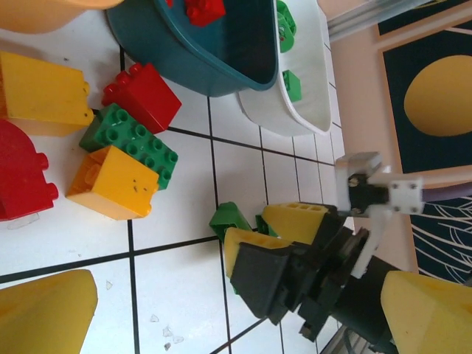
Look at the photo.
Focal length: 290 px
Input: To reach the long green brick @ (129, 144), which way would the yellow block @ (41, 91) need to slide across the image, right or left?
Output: right
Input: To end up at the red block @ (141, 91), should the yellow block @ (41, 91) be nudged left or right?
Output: right
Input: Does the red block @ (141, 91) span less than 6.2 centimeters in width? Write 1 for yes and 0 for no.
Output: 1
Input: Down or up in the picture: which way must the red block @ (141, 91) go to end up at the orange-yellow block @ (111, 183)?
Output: down
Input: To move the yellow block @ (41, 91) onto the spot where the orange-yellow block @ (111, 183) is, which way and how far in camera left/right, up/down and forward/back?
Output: 2.6 centimeters right, 4.6 centimeters down, 2.4 centimeters forward
